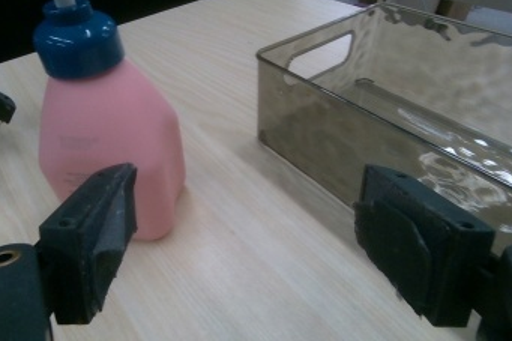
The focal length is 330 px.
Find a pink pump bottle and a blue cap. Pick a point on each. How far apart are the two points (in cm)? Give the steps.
Pink pump bottle: pixel (108, 116), depth: about 15.2 cm
Blue cap: pixel (75, 36), depth: about 13.6 cm
Gap across the image: about 3.2 cm
Depth gap = 15.2 - 13.6 = 1.6 cm
Total distance = sqrt(gap across the image^2 + depth gap^2) = sqrt(3.2^2 + 1.6^2) = 3.6 cm
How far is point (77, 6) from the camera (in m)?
0.136
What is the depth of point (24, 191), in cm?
25.3
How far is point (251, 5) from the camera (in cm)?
51.5
